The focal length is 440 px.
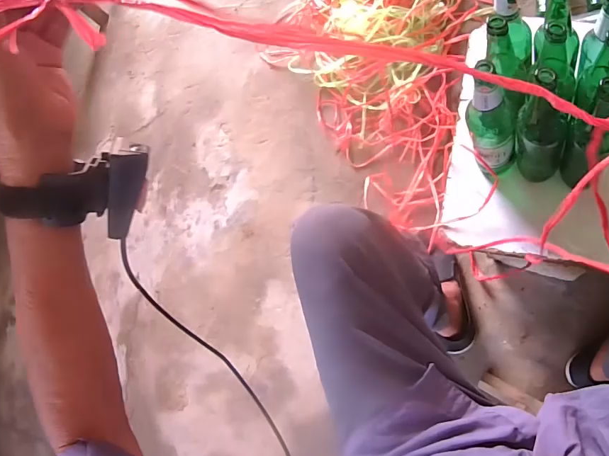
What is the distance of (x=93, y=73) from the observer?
4.704ft

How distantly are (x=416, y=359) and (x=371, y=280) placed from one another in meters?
0.10

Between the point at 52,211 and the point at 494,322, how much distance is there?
77.7 cm

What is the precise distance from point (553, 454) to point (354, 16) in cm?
99.0

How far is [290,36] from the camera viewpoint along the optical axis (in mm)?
190

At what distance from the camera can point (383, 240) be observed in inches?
18.40

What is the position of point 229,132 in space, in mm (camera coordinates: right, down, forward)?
(-204, -249, 1131)

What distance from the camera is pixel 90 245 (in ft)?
4.17

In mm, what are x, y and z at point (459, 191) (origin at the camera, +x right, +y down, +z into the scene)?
(242, -58, 655)

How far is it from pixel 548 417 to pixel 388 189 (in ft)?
2.05

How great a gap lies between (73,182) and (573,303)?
83.3cm

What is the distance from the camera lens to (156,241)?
1109 mm

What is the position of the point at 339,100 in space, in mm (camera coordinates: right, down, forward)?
(78, -304, 1013)

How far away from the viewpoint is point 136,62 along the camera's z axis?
1.34 meters

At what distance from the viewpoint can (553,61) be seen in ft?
1.54

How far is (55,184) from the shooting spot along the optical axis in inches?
9.79

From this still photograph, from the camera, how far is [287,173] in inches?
41.18

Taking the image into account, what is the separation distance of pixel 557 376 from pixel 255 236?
0.73m
